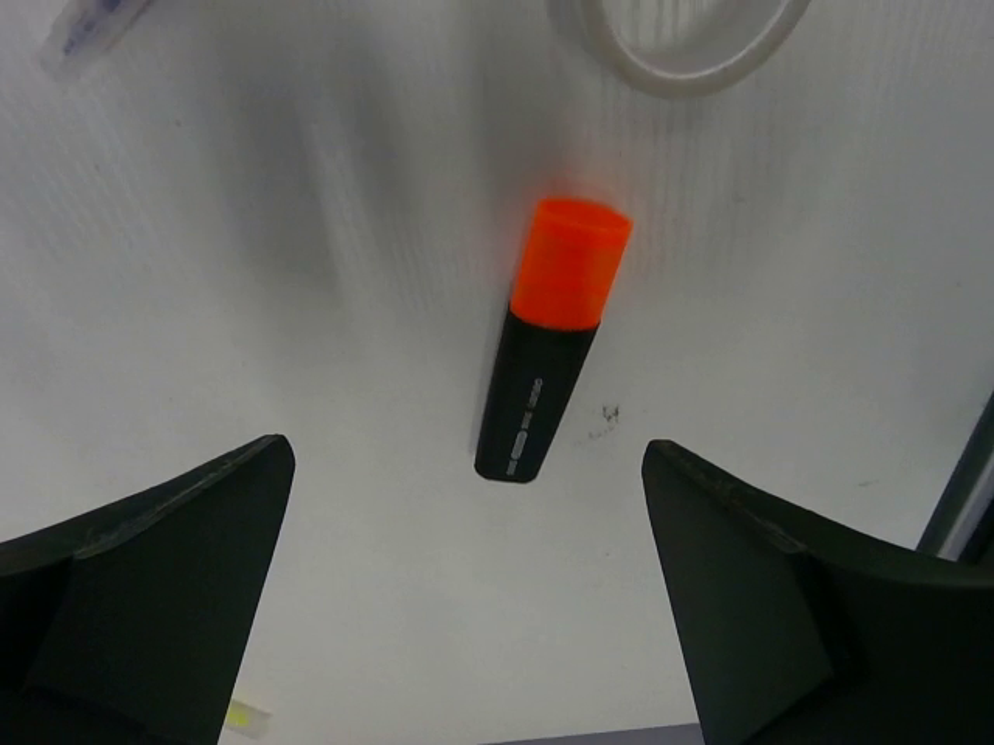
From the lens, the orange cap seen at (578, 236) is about 15.6cm away.
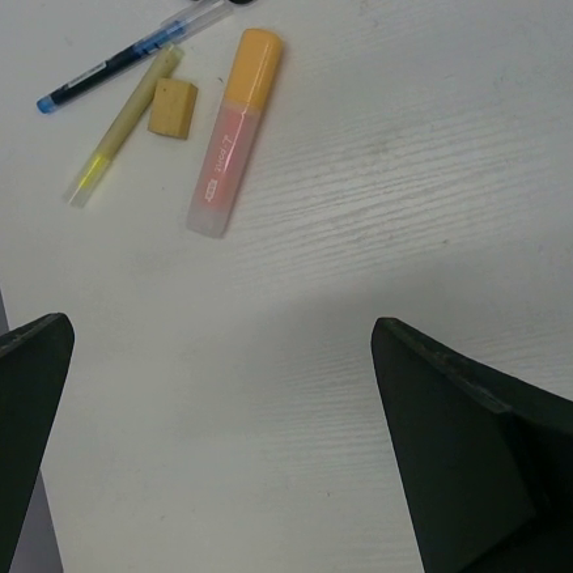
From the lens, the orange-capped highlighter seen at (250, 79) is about 28.1cm away.
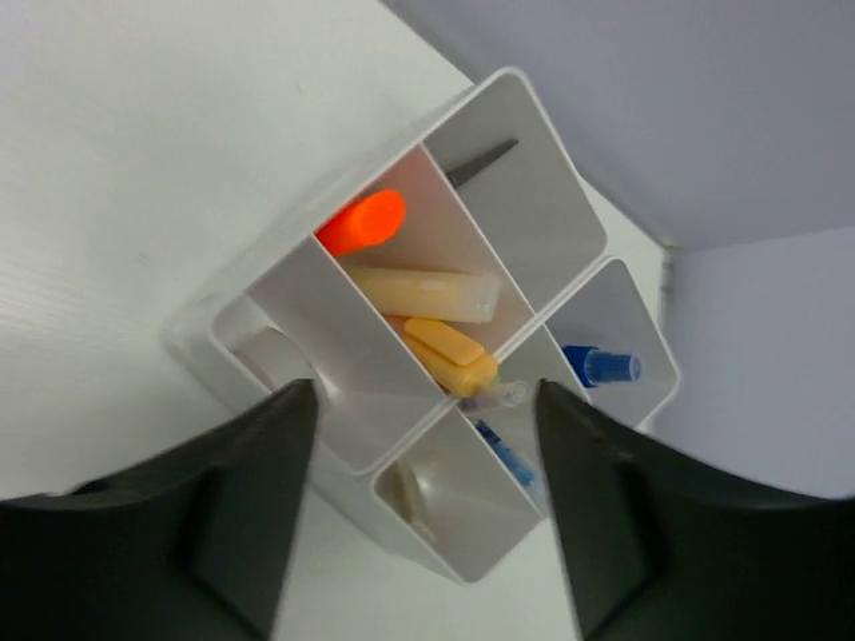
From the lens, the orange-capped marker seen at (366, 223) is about 18.5cm away.
